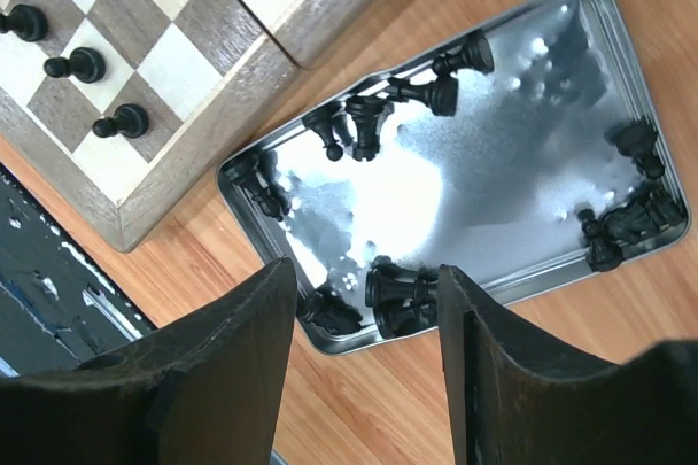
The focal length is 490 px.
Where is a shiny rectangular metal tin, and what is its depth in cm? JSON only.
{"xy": [522, 169], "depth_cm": 22.4}
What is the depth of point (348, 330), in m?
0.265
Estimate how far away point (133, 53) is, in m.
0.216
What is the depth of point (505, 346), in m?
0.080
